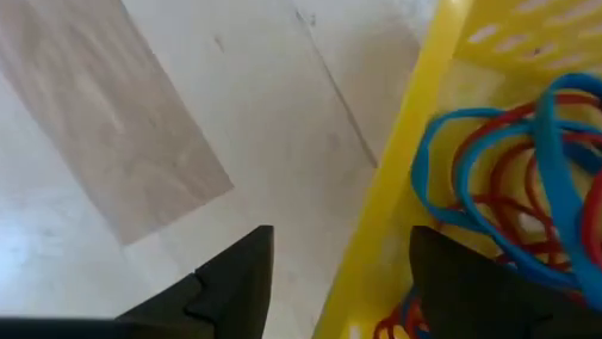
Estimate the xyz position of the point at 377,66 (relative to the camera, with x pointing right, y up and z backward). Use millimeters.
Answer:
(22, 30, -114)

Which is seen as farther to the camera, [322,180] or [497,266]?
[322,180]

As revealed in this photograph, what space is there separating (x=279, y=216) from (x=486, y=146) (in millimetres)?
66

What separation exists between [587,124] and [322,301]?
9.6 cm

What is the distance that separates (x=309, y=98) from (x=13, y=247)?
0.12 meters

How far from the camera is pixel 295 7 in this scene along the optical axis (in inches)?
4.43

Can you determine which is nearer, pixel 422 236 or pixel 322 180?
pixel 422 236

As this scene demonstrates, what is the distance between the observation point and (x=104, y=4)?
11.7 centimetres

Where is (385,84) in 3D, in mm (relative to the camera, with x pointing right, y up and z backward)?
(25, 25, -115)

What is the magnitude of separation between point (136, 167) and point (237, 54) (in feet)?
0.17

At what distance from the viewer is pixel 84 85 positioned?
0.12 meters

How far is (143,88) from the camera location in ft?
0.40

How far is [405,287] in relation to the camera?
0.12 metres

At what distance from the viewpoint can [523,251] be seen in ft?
0.34

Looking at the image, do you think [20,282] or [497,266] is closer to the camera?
[497,266]

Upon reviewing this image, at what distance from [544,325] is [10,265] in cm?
16.7

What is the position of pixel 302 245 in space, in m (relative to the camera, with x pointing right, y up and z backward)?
(0.000, -0.025, -0.130)

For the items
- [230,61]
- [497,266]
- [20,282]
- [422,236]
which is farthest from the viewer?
[20,282]

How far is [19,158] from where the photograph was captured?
13.1 centimetres

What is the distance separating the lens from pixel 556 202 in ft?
0.30

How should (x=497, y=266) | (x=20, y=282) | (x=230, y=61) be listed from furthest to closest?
(x=20, y=282) > (x=230, y=61) > (x=497, y=266)

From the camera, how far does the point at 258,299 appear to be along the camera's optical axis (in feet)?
0.28

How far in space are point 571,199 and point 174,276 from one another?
0.400 ft
